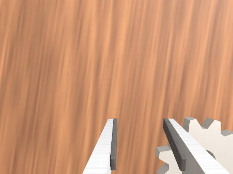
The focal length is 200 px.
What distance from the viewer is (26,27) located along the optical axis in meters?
0.112

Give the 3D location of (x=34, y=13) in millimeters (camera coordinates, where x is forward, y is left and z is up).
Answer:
(112, 47, 42)

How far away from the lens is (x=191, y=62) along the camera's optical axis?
11.7 cm

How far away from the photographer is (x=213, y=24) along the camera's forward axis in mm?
117

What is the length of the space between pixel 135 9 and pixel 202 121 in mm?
78

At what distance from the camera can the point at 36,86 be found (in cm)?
11.3

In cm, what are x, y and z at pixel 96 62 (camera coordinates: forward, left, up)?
(11.4, 1.2, 1.4)

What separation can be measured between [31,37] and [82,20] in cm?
3.1

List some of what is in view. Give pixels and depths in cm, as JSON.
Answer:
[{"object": "gear", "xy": [206, 140], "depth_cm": 11.0}]

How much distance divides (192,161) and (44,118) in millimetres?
82

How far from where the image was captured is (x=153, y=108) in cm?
11.6

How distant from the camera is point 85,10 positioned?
113 mm

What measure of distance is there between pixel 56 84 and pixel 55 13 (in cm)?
4.1

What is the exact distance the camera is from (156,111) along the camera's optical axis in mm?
116

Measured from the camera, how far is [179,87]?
0.383 feet
